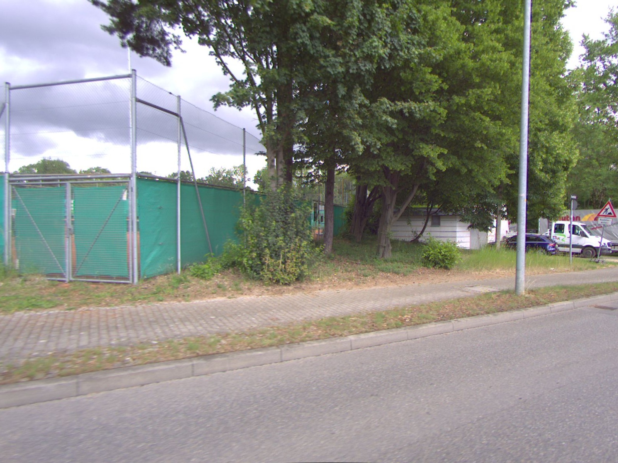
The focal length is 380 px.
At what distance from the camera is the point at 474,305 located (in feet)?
22.7

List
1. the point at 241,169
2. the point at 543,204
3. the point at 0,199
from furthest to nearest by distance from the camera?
the point at 543,204
the point at 241,169
the point at 0,199

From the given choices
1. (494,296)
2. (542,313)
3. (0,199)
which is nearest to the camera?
(542,313)

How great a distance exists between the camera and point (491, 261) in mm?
12407

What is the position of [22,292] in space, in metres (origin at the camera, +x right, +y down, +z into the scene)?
(-4.91, 1.01, 6.89)

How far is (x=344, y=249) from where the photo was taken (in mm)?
13575

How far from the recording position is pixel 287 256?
27.3ft

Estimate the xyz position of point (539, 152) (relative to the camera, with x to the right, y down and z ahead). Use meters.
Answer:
(9.26, -3.06, 14.71)

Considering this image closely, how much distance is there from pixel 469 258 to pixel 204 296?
8.91 meters

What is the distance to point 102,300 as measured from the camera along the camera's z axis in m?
6.55

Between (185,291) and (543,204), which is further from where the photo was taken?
(543,204)

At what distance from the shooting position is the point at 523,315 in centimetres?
692

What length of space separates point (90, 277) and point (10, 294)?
214cm

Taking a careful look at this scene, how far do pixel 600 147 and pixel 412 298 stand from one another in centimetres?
3045

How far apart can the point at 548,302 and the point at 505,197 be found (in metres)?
12.3

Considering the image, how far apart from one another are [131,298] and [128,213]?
1774 mm

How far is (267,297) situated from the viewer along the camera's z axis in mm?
7200

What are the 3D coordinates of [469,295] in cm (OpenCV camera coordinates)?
(341, 131, 788)

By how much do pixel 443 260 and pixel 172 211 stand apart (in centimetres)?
791

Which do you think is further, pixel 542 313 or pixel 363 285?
pixel 363 285

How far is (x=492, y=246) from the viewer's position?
48.4 feet

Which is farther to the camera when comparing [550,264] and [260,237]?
[550,264]

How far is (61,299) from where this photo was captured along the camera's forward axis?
643 centimetres
